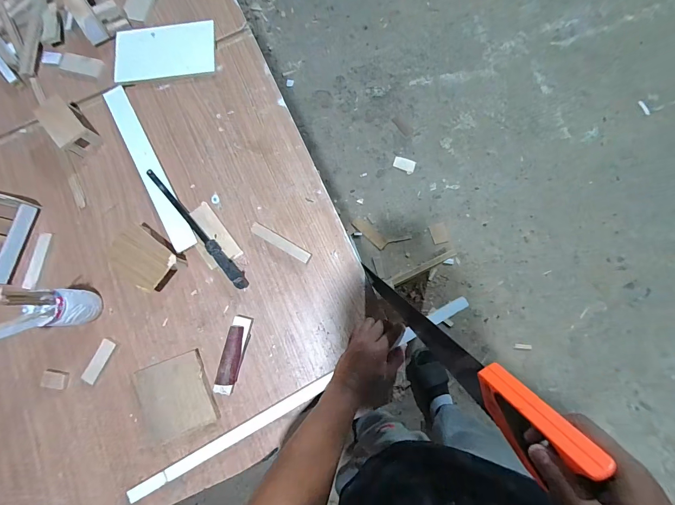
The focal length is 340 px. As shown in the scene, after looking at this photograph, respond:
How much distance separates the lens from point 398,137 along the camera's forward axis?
1439mm

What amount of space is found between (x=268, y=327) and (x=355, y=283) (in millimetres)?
175

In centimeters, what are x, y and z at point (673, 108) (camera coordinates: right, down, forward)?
(139.8, -59.9, 140.5)

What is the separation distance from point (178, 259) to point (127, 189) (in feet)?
0.621

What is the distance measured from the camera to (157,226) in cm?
65.2

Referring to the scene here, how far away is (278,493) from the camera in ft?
1.154

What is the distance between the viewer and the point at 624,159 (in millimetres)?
1399

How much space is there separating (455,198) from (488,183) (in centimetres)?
14.8

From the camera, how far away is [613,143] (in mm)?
1400

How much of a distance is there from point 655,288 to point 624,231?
0.237m

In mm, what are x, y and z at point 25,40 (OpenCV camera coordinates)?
(-687, -468, 744)

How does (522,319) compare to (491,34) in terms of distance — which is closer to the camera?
(522,319)

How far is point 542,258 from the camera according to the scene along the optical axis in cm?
133.8

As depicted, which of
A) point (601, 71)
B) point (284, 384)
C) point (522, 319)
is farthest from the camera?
point (601, 71)

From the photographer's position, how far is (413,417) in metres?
1.246

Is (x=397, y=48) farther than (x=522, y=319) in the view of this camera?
Yes

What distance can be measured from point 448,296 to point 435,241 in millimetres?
222

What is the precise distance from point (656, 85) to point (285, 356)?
1.883m

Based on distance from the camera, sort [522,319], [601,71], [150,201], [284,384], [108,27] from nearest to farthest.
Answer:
[284,384] → [150,201] → [108,27] → [522,319] → [601,71]

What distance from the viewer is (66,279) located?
2.105 ft

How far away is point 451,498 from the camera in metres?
0.367

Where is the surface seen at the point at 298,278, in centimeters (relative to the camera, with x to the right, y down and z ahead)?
(-7.1, 4.7, 61.8)

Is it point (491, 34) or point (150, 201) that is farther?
point (491, 34)
